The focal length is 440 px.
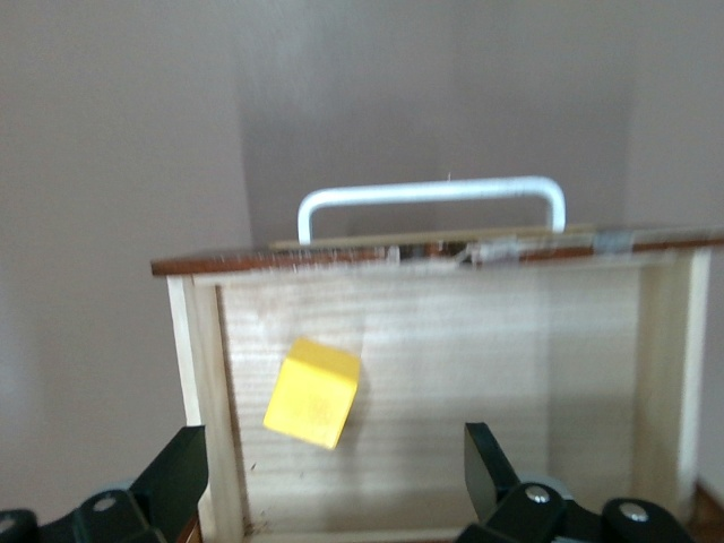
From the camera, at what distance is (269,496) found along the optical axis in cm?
34.3

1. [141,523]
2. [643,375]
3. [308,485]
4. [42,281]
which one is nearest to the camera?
[141,523]

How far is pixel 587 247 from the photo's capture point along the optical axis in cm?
23.4

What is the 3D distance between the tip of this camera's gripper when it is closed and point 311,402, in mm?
113

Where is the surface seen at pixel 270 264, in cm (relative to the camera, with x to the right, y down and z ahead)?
(-5.2, -0.5, 24.1)

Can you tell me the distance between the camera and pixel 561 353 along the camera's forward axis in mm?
317

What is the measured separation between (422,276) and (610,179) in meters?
0.220

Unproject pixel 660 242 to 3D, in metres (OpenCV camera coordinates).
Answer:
(0.159, -0.016, 0.233)

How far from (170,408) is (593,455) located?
0.396 m

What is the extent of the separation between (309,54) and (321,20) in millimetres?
29

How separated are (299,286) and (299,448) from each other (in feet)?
0.413

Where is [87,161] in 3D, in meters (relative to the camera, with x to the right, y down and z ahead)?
(-0.257, -0.104, 0.403)

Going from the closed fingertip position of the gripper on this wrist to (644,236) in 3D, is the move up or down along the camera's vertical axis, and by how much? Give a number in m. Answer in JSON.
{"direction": "up", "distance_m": 0.079}

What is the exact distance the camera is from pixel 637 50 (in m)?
0.366

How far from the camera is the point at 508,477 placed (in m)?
0.115

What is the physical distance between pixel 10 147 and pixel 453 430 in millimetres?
465

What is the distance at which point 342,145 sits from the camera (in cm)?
39.5

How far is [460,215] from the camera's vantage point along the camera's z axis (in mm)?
407

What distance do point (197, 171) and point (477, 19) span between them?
11.02 inches

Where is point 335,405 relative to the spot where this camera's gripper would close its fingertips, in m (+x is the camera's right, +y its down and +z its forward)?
(-0.008, 0.023, 0.109)

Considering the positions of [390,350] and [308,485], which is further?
[308,485]

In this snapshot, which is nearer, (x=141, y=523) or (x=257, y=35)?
(x=141, y=523)

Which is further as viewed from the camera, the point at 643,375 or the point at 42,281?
the point at 42,281

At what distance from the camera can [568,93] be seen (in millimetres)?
379

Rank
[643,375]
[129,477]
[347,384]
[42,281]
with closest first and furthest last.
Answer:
[347,384] < [643,375] < [42,281] < [129,477]

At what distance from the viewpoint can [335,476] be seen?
1.110 feet

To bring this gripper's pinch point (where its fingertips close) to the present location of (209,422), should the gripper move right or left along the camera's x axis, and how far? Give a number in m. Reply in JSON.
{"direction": "left", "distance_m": 0.093}
